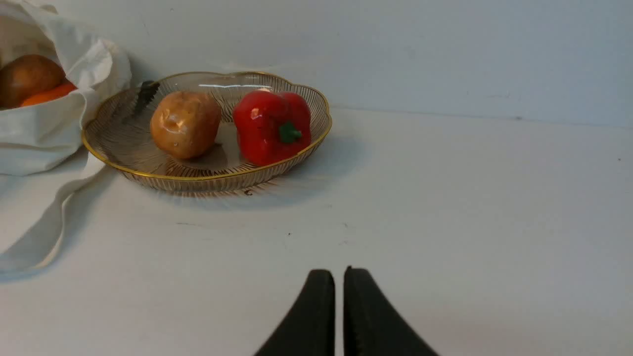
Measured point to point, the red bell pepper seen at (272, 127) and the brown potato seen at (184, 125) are 8.2 cm apart.
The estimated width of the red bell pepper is 7.3 cm.
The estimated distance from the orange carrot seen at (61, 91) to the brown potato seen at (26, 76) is 4.0 cm.
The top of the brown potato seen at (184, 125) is 6.1 cm above the tabletop.
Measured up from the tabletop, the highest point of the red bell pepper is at 6.9 cm.
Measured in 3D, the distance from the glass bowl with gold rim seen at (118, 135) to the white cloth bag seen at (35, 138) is 7.5 cm.
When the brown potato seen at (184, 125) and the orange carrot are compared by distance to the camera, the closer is the brown potato.
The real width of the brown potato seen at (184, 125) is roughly 6.1 cm.
